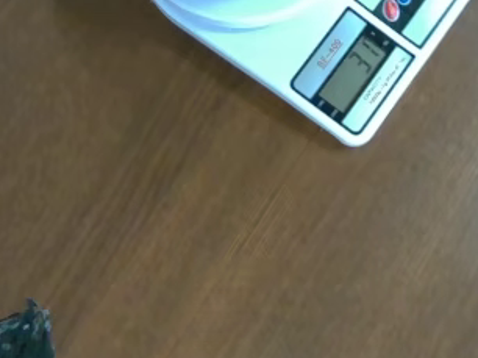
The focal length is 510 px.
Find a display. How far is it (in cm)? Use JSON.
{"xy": [361, 63], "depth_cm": 33.0}
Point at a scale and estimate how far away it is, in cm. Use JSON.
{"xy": [333, 30], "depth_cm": 33.0}
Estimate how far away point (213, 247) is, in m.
0.326
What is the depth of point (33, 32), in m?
0.355
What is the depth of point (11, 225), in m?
0.330
